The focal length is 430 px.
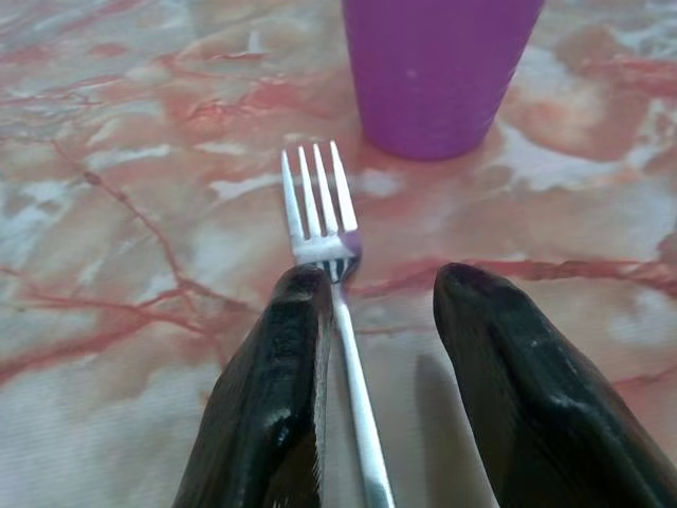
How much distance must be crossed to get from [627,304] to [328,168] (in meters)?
0.11

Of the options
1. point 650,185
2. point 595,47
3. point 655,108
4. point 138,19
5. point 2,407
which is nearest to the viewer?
point 2,407

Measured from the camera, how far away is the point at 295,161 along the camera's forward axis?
0.18 metres

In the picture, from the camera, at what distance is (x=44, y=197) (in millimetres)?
177

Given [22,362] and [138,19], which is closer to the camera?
[22,362]

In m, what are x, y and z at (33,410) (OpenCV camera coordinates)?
(-0.086, 0.044, 0.119)

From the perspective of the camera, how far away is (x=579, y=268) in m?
0.14

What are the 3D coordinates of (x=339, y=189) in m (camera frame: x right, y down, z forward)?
(0.000, -0.024, 0.164)

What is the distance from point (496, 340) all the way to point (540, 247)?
8.6cm

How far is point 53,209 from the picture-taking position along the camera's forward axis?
0.17 metres

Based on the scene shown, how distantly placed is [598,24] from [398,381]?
0.25m

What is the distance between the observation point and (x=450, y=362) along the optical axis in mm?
118

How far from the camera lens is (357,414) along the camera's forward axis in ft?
0.36

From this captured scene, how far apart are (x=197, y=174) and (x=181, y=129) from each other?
0.121 feet

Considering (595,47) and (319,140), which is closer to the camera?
(319,140)

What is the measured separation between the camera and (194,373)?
0.12 m

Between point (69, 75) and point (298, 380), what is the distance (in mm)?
267

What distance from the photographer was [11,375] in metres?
0.13

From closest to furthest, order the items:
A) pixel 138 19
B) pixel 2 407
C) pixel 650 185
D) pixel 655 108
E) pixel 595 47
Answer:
1. pixel 2 407
2. pixel 650 185
3. pixel 655 108
4. pixel 595 47
5. pixel 138 19

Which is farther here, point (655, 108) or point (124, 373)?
point (655, 108)

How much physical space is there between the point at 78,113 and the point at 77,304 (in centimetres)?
12.7

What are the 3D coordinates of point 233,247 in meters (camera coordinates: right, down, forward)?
(-0.038, -0.002, 0.152)

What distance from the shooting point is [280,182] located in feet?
0.56
